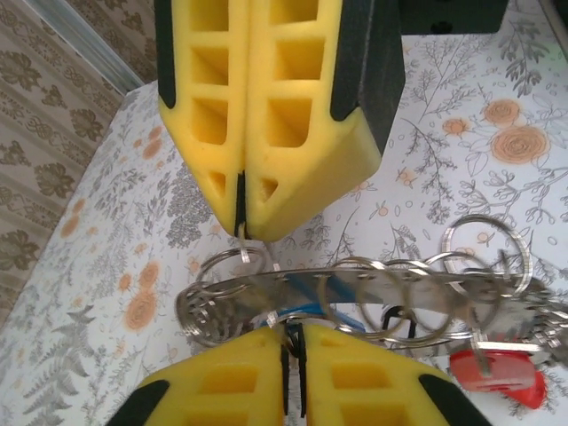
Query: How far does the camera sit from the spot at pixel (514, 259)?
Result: Roughly 23.9 centimetres.
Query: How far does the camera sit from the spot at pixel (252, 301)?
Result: Roughly 11.4 centimetres.
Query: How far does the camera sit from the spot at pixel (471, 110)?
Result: Roughly 32.0 centimetres.
